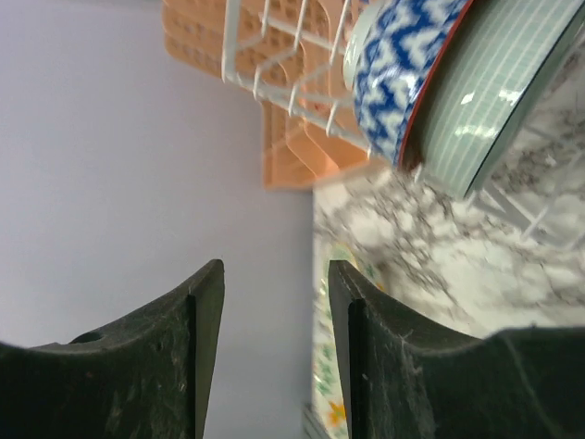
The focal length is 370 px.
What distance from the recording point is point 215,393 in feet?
2.180

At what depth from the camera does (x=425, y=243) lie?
1.233 feet

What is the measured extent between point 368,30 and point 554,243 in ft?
0.621

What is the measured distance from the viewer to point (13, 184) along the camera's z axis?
1.921 feet

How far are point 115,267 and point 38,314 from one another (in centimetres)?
13.7

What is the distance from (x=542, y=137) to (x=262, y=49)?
0.433 metres

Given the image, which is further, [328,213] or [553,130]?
[328,213]

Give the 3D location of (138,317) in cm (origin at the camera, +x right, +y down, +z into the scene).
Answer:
(-3.8, 2.4, 8.8)

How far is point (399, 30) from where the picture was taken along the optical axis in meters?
0.155

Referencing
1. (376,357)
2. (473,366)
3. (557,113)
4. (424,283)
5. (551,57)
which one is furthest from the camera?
(424,283)

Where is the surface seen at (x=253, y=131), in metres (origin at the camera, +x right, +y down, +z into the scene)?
(-0.075, -0.167, 0.699)

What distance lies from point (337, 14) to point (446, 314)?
337mm

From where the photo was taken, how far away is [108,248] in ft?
2.041

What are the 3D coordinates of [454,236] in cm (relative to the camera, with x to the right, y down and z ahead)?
(15.0, 1.6, 33.5)

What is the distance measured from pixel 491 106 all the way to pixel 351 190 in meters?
0.394

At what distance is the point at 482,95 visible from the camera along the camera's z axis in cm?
14.5

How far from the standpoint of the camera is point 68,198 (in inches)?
23.90

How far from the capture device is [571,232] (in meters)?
0.234

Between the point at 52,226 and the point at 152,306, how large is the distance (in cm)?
62.0

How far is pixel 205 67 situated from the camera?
671mm

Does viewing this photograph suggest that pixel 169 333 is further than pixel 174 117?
No

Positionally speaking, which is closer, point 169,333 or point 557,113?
point 169,333

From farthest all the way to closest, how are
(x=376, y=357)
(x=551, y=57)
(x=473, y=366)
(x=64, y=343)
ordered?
(x=64, y=343) → (x=551, y=57) → (x=376, y=357) → (x=473, y=366)
